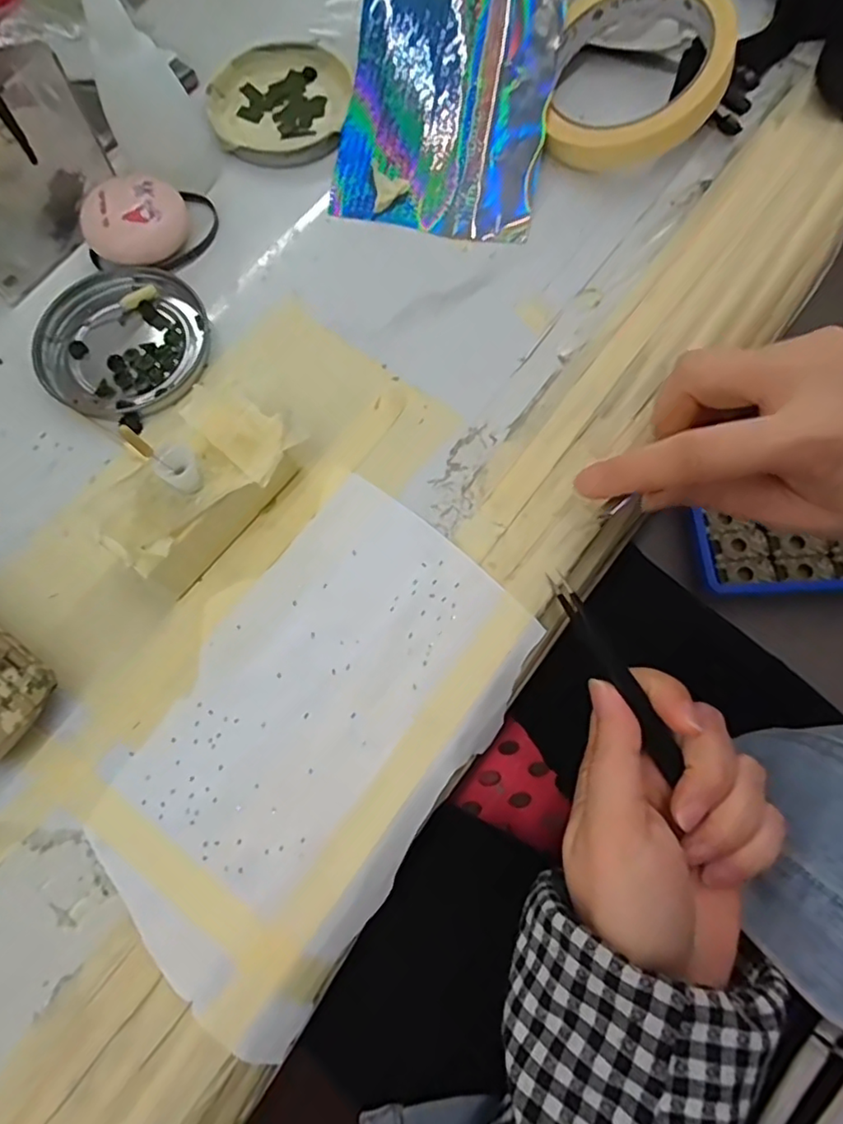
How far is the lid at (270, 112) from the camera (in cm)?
33.0
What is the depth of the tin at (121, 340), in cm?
28.8
